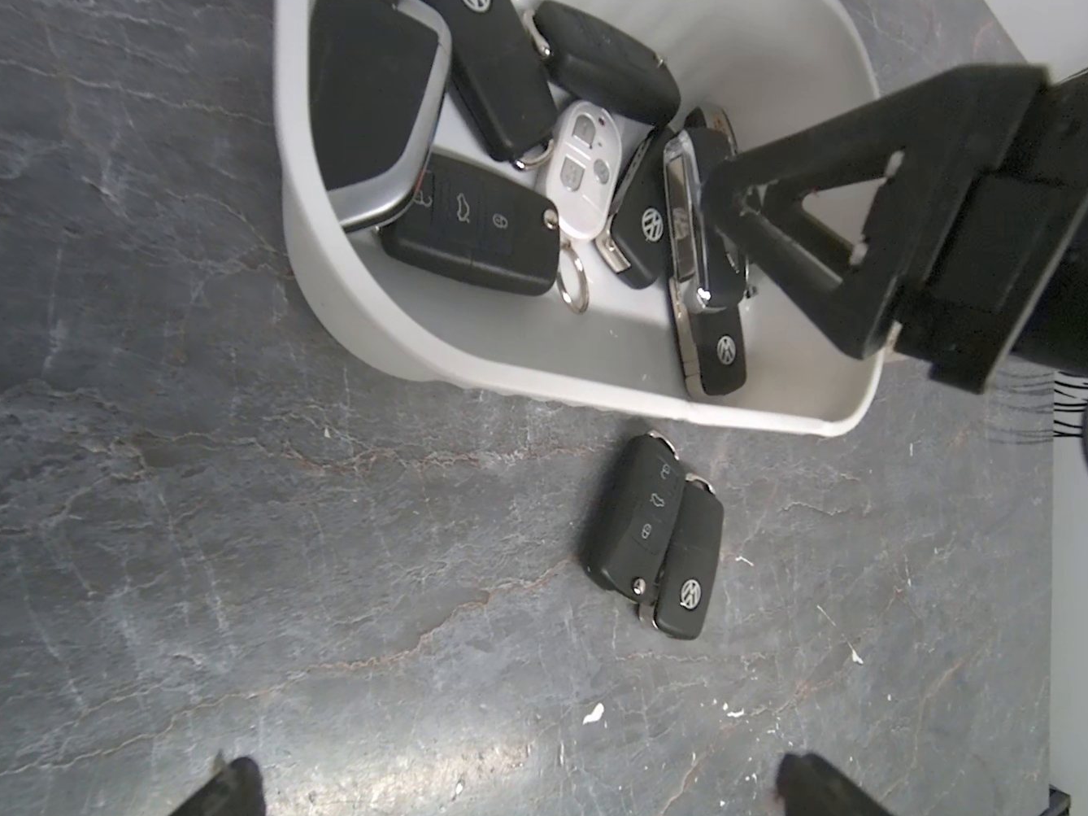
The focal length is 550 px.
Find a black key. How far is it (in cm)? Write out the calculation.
Position in the image: (476, 229)
Edge pixels: (459, 280), (495, 172)
Size in the image = sqrt((495 - 459)**2 + (280 - 172)**2) = 114 px
True size ~ 3.7 cm
Distance = focal length * true size / size in the image = 550 * 3.7 / 114 = 17.9 cm
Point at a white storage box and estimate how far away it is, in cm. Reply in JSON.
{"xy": [758, 43], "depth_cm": 23.1}
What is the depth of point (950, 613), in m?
0.432
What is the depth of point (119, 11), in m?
0.144
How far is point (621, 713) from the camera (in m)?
0.240
